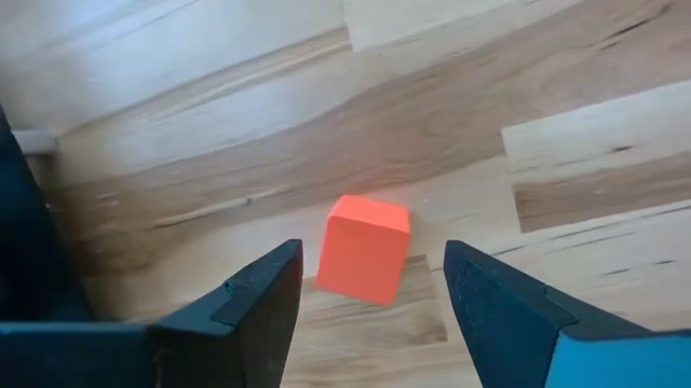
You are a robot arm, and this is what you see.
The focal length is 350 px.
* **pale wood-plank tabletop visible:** True.
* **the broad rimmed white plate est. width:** Not in frame.
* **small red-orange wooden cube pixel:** (365, 247)
